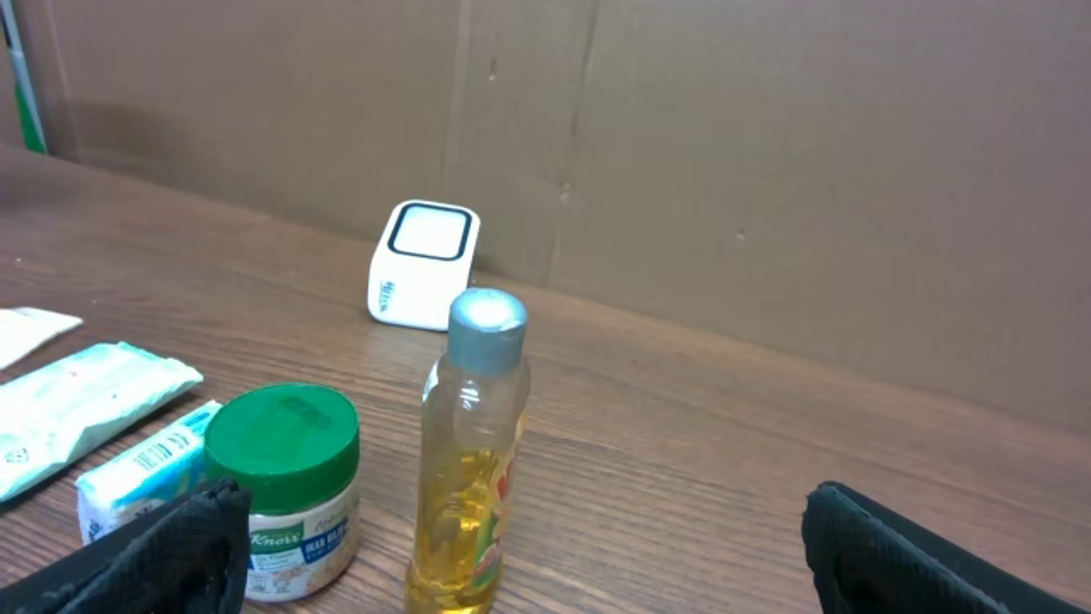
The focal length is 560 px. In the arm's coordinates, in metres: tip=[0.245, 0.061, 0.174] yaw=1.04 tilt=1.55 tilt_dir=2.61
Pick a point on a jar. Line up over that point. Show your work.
Jar: at (282, 437)
Going straight down, the gripper lands: below the picture
Error right in the picture ≈ -0.101 m
Error up in the picture ≈ 0.125 m
Picture right, in the arm's axes = (cos(yaw), sin(yaw)) = (cos(1.04), sin(1.04)) = (0.506, 0.862)
Picture up, in the arm's axes = (-sin(yaw), cos(yaw)) = (-0.862, 0.506)
Move = error right × picture right + error up × picture up = -0.101 × (0.506, 0.862) + 0.125 × (-0.862, 0.506) = (-0.159, -0.024) m
Goal = tip + move = (0.245, 0.061) + (-0.159, -0.024) = (0.086, 0.037) m
Length of the move = √((-0.159)² + (-0.024)²) = 0.161 m
Lined up before the move (within 0.02 m)? 0.161 ≥ 0.02, so no
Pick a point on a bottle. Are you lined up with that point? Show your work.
Bottle: at (479, 381)
Going straight down, the gripper lands: below the picture
Error right in the picture ≈ -0.016 m
Error up in the picture ≈ 0.112 m
Picture right, in the arm's axes = (cos(yaw), sin(yaw)) = (cos(1.04), sin(1.04)) = (0.506, 0.862)
Picture up, in the arm's axes = (-sin(yaw), cos(yaw)) = (-0.862, 0.506)
Move = error right × picture right + error up × picture up = -0.016 × (0.506, 0.862) + 0.112 × (-0.862, 0.506) = (-0.105, 0.043) m
Goal = tip + move = (0.245, 0.061) + (-0.105, 0.043) = (0.140, 0.104) m
Length of the move = √((-0.105)² + 0.043²) = 0.113 m
Lined up (within 0.02 m)? 0.113 ≥ 0.02, so no
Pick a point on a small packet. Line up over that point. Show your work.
Small packet: at (74, 401)
Going straight down, the gripper lands: below the picture
Error right in the picture ≈ -0.258 m
Error up in the picture ≈ 0.198 m
Picture right, in the arm's axes = (cos(yaw), sin(yaw)) = (cos(1.04), sin(1.04)) = (0.506, 0.862)
Picture up, in the arm's axes = (-sin(yaw), cos(yaw)) = (-0.862, 0.506)
Move = error right × picture right + error up × picture up = -0.258 × (0.506, 0.862) + 0.198 × (-0.862, 0.506) = (-0.301, -0.122) m
Goal = tip + move = (0.245, 0.061) + (-0.301, -0.122) = (-0.056, -0.061) m
Length of the move = √((-0.301)² + (-0.122)²) = 0.325 m
Lined up before the move (within 0.02 m)? 0.325 ≥ 0.02, so no
